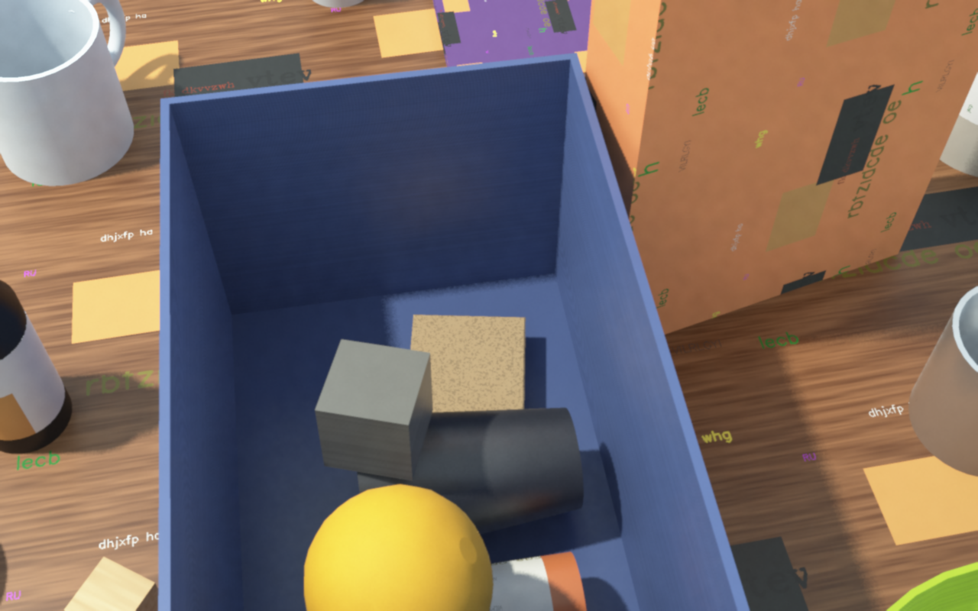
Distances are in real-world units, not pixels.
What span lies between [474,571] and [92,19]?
0.457 m

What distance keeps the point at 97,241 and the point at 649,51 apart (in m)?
0.388

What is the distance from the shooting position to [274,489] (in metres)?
0.619

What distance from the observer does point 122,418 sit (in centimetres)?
64.8

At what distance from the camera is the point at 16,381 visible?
59.1cm

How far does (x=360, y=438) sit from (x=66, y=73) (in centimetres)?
32.1

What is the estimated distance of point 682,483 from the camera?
0.458m

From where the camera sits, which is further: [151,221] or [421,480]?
[151,221]

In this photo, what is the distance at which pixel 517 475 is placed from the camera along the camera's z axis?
558mm

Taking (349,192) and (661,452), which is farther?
(349,192)

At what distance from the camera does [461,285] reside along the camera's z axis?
27.56 inches

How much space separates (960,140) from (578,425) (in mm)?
318

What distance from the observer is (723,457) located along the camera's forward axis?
2.079 ft

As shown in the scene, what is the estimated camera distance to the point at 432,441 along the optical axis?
0.558 m

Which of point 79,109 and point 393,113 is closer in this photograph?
point 393,113

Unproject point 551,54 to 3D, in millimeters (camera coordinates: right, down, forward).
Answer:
(43, -173, 812)

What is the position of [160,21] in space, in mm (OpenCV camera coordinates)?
(-236, -204, 847)
